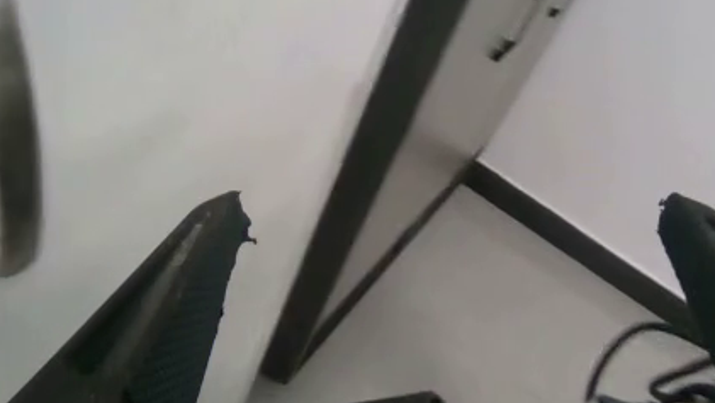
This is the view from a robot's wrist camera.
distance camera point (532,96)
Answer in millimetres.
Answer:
1266 millimetres.
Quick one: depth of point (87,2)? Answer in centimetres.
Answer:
19.4 centimetres.
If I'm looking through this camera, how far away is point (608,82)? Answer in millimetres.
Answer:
1168 millimetres.
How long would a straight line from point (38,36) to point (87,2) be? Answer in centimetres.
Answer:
2.1 centimetres.
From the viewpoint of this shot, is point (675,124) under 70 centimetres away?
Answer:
No.
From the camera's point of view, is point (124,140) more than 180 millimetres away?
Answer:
Yes.
